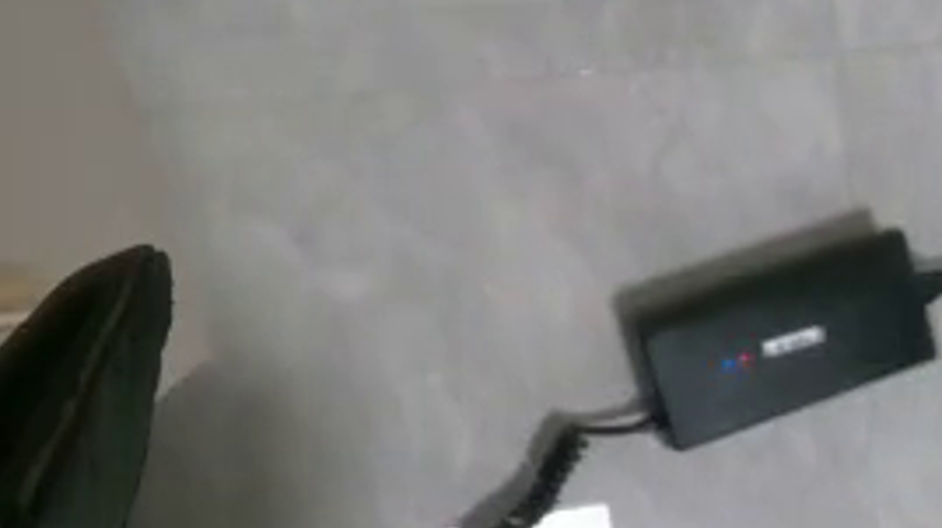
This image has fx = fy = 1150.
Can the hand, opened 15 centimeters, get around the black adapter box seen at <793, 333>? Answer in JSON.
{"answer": true}

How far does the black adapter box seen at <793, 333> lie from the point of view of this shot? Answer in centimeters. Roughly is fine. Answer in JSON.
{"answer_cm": 78}

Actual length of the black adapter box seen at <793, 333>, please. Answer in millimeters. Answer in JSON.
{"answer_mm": 200}

